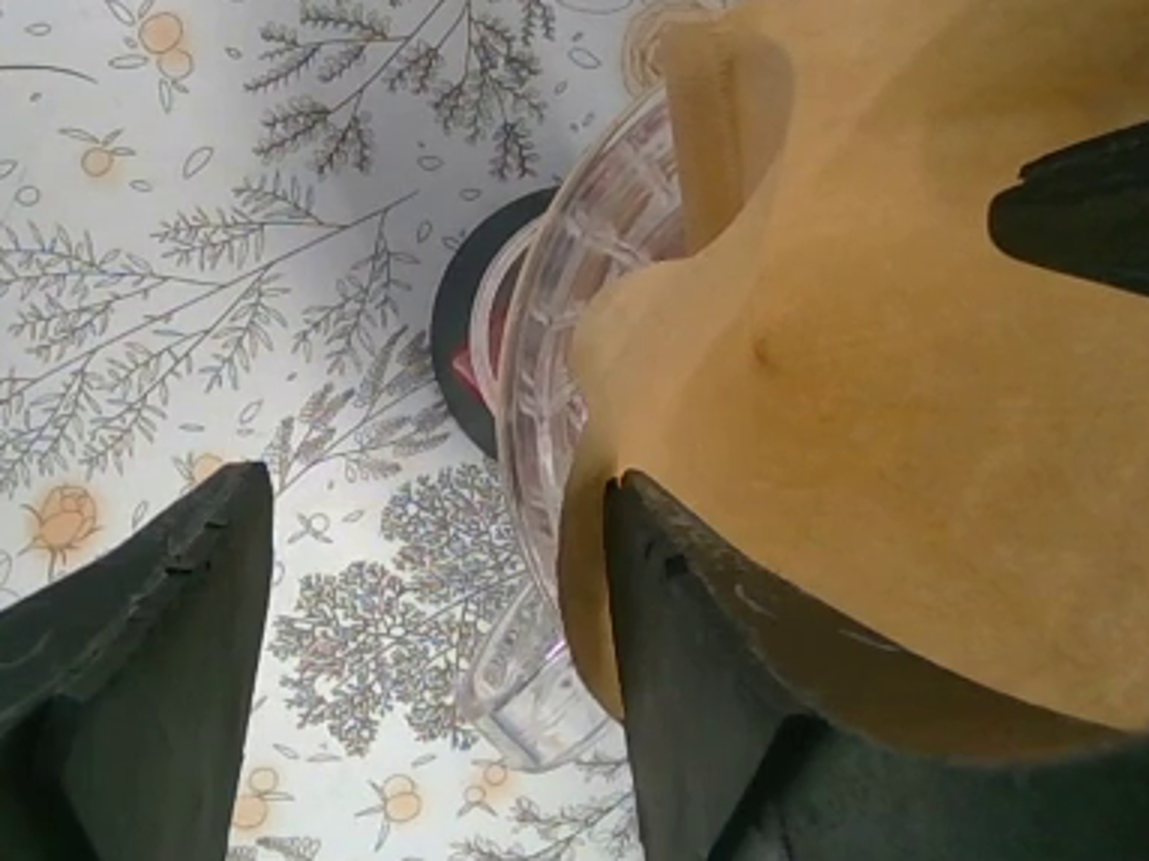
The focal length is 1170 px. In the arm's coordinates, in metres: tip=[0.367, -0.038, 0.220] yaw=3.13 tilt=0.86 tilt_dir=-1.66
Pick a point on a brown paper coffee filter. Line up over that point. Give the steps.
Brown paper coffee filter: at (1099, 505)
Spot straight below the gripper: (383, 398)
Offset right in the image ≈ 0.095 m
Offset up in the image ≈ -0.003 m
Image right, in the arm's axes = (cos(yaw), sin(yaw)) = (cos(3.13), sin(3.13)) = (-1.000, 0.012)
Image up, in the arm's axes = (-sin(yaw), cos(yaw)) = (-0.012, -1.000)
Move = offset right × image right + offset up × image up = 0.095 × (-1.000, 0.012) + (-0.003) × (-0.012, -1.000) = (-0.095, 0.004) m
New position = tip + move = (0.367, -0.038) + (-0.095, 0.004) = (0.272, -0.034) m
Length of the move = √((-0.095)² + 0.004²) = 0.095 m
Lined up already (within 0.02 m)? 0.095 ≥ 0.02, so no
